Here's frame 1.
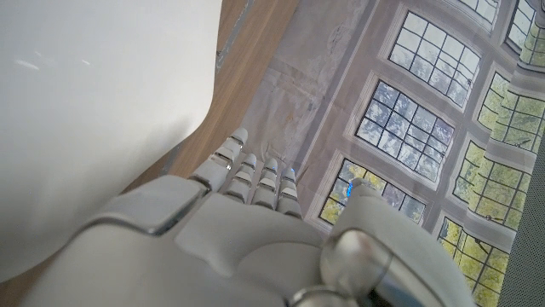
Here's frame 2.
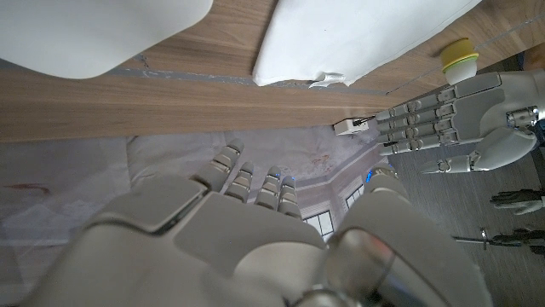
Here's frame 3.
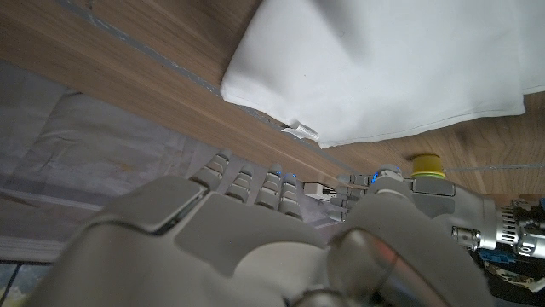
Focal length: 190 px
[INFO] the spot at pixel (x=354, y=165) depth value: 514 mm
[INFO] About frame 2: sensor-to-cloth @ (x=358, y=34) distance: 275 mm
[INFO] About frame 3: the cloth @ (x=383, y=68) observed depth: 201 mm
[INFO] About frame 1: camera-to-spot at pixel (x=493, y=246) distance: 575 mm
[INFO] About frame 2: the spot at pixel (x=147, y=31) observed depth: 180 mm
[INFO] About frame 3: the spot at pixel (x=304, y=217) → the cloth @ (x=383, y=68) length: 704 mm
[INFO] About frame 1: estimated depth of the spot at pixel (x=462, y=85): 577 mm
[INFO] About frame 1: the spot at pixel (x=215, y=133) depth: 366 mm
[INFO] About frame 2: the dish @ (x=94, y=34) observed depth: 170 mm
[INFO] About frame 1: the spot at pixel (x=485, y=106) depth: 594 mm
